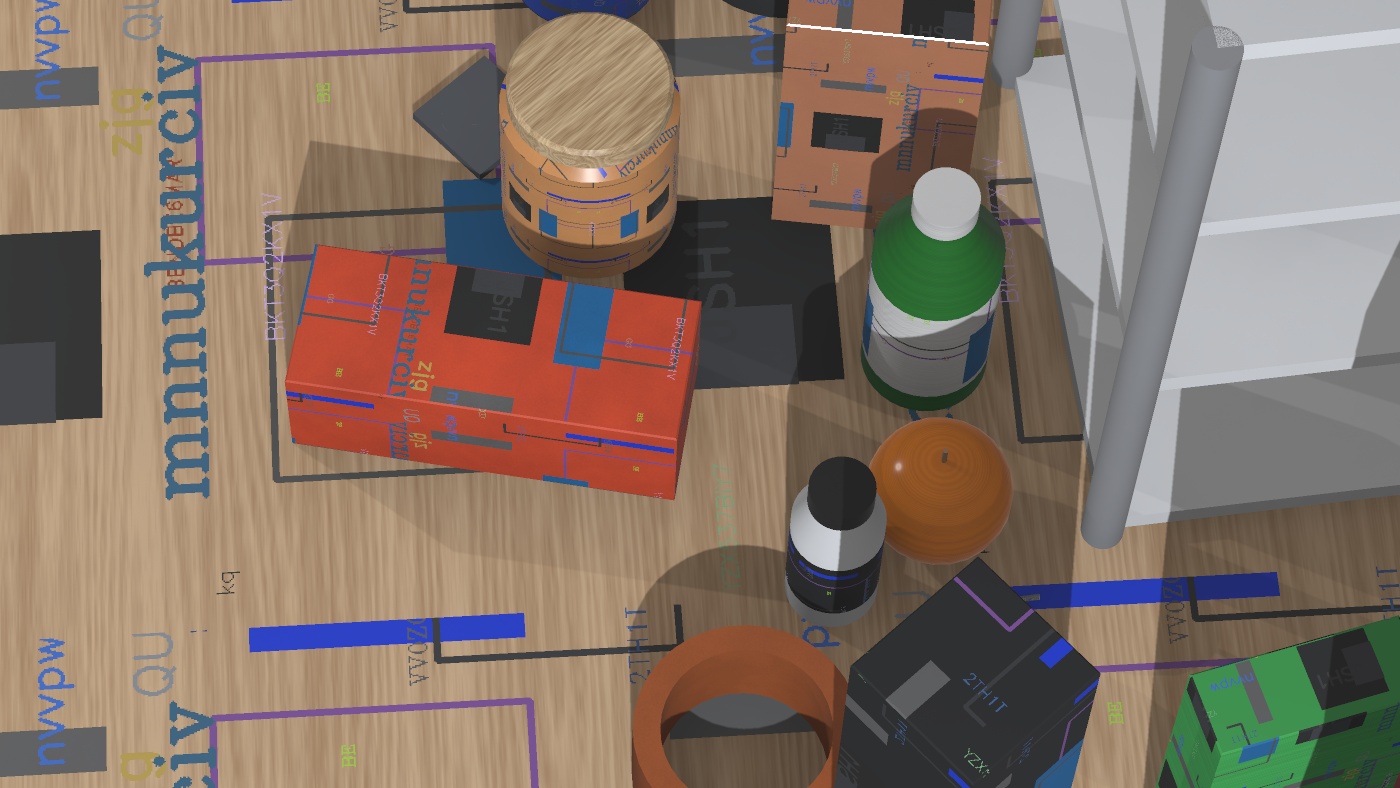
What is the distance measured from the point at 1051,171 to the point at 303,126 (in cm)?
36.0

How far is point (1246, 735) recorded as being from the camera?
6.015 ft

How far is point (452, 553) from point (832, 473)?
0.648 ft

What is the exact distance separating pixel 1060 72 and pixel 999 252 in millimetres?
188

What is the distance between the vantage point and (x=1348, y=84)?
1861 millimetres

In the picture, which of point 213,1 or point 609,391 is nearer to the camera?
point 609,391

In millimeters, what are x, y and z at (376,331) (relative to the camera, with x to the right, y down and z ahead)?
(-147, -28, 2050)

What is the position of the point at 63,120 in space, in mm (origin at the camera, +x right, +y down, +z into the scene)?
(-306, -131, 2169)

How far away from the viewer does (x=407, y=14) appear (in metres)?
2.201

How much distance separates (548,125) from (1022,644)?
36.7 centimetres

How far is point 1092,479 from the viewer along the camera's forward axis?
6.676 feet

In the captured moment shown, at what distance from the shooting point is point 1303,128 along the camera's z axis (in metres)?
1.851

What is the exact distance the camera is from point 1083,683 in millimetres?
1819

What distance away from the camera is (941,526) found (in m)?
2.026

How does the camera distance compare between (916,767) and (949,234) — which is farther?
(949,234)

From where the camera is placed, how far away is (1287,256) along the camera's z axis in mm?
1981
